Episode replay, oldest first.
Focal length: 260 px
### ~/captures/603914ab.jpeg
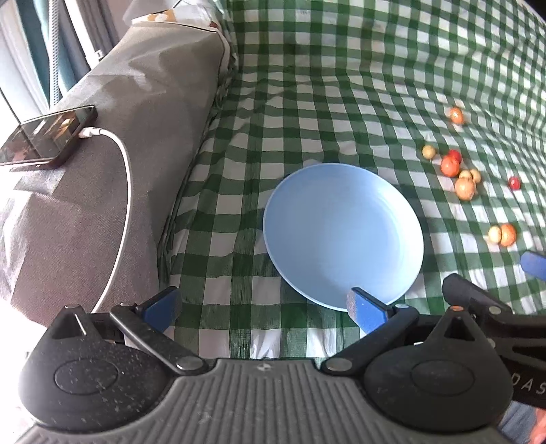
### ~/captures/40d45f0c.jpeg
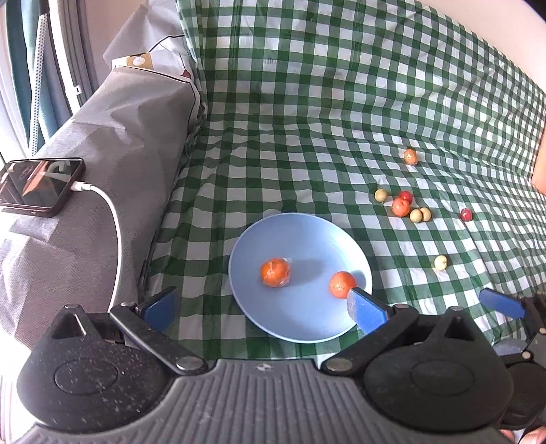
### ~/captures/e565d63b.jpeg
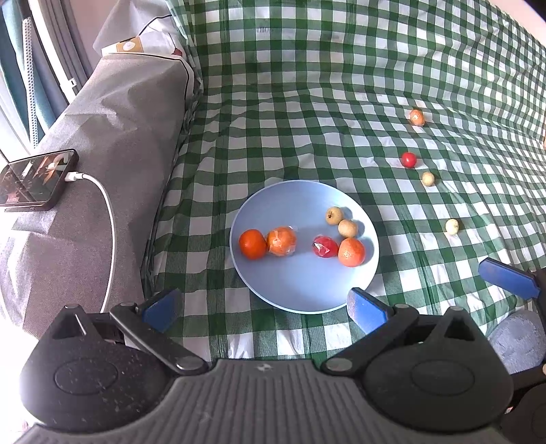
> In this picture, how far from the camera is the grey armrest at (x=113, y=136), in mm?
Looks like 259 millimeters.
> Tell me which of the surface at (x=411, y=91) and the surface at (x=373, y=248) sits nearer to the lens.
The surface at (x=373, y=248), I think.
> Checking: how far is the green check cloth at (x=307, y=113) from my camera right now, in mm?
Around 502 millimeters.
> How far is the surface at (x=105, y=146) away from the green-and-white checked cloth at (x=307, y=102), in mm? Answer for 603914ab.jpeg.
Roughly 376 millimeters in a straight line.
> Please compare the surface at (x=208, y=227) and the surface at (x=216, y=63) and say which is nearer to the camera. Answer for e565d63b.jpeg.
Pretty sure it's the surface at (x=208, y=227).
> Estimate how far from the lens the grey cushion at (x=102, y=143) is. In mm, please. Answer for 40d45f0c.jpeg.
It's 254 millimeters away.
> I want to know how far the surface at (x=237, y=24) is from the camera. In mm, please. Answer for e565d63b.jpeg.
442 millimeters or so.
